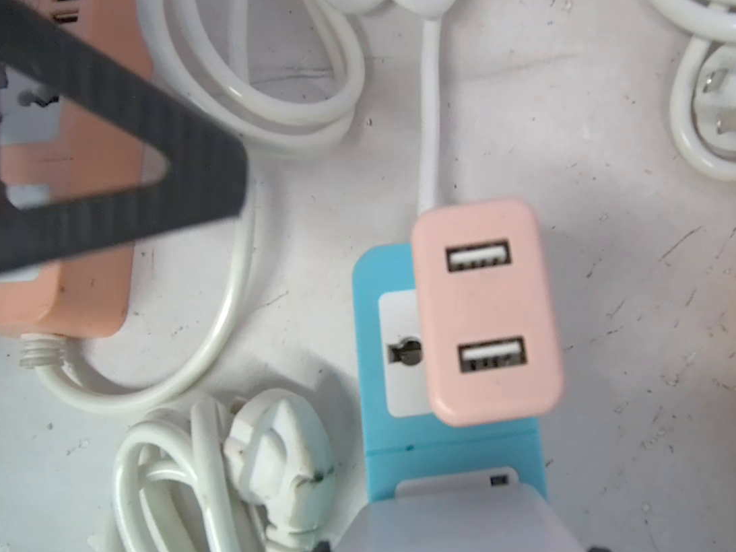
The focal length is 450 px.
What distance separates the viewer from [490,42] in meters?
0.188

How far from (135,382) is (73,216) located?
4.63 inches

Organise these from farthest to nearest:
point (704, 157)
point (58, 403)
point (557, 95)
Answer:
point (58, 403) → point (557, 95) → point (704, 157)

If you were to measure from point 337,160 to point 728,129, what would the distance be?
0.147 m

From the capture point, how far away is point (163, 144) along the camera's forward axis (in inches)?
4.11

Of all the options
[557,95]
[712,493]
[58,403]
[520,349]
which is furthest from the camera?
[58,403]

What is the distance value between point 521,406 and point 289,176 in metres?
0.144

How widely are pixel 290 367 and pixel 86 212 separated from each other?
96mm

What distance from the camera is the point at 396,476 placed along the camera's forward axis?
0.120m

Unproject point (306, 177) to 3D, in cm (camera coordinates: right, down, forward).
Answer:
(-2.3, -3.6, 19.6)

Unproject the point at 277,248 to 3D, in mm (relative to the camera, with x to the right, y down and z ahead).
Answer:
(-34, -9, 192)

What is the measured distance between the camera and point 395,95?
194 millimetres

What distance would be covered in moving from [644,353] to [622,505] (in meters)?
0.050

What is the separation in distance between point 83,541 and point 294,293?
117 mm

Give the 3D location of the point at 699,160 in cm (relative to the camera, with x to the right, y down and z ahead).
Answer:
(12.1, -4.0, 15.0)

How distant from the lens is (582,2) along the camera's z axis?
18.2cm

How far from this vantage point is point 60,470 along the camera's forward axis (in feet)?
0.639

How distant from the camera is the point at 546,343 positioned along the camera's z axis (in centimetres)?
8.4

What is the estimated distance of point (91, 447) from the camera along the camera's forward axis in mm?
194

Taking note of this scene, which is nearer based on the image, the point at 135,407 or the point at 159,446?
the point at 159,446

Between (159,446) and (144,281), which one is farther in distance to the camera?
(144,281)

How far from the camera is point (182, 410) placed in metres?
0.184
